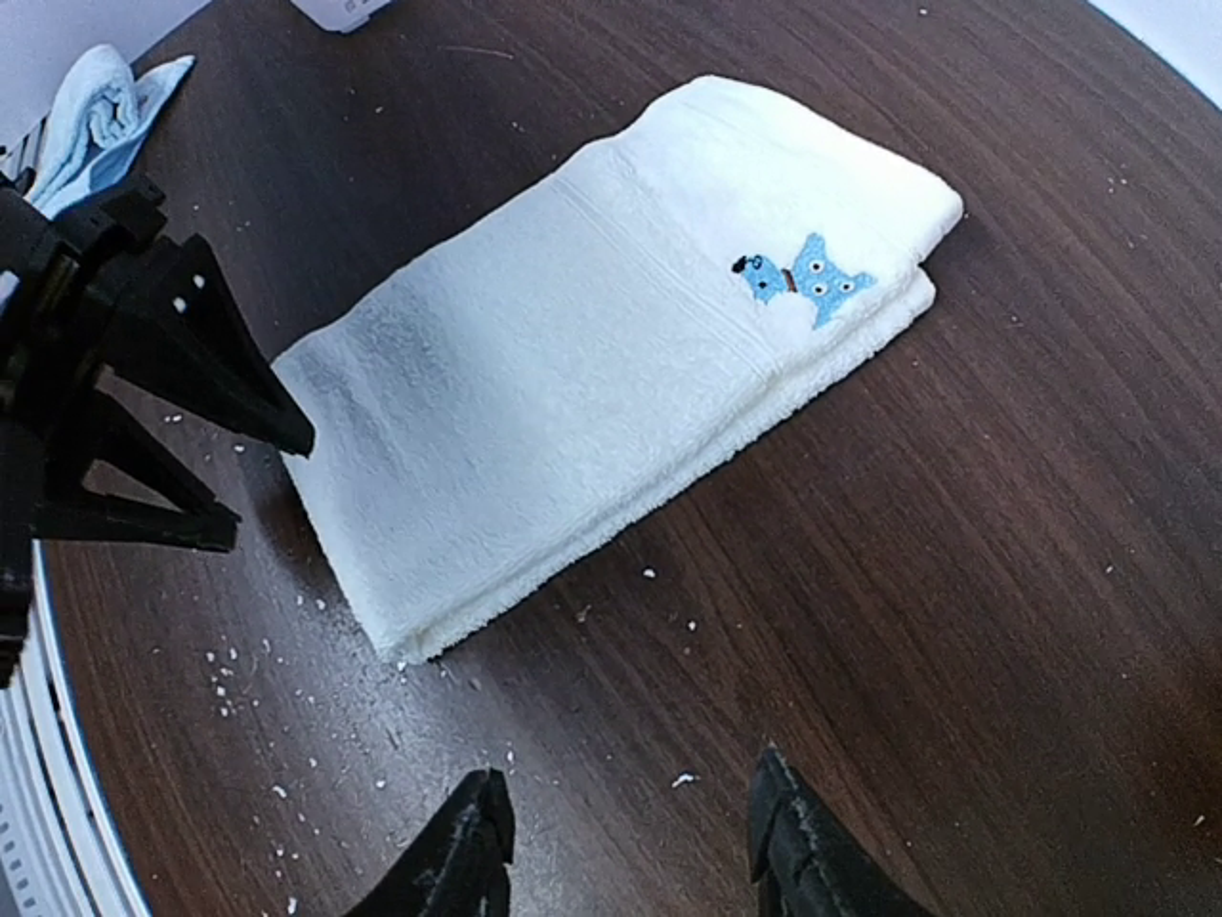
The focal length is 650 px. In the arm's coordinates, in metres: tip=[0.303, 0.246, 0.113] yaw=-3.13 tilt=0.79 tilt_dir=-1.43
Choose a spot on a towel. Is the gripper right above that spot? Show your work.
Towel: pixel (579, 354)
Where the gripper would land: (673, 748)
Offset right in the image: about -0.027 m
Offset up in the image: about 0.128 m
Image right, in the arm's axes = (cos(yaw), sin(yaw)) = (cos(-3.13), sin(-3.13)) = (-1.000, -0.012)
Image up, in the arm's axes = (-sin(yaw), cos(yaw)) = (0.012, -1.000)
Move = offset right * image right + offset up * image up = -0.027 * (-1.000, -0.012) + 0.128 * (0.012, -1.000) = (0.029, -0.128) m
Goal = tip + move = (0.303, 0.246) + (0.029, -0.128) = (0.332, 0.118) m
Distance to move = sqrt(0.029^2 + (-0.128)^2) = 0.131 m
Lined up (within 0.02 m)? 0.131 >= 0.02, so no
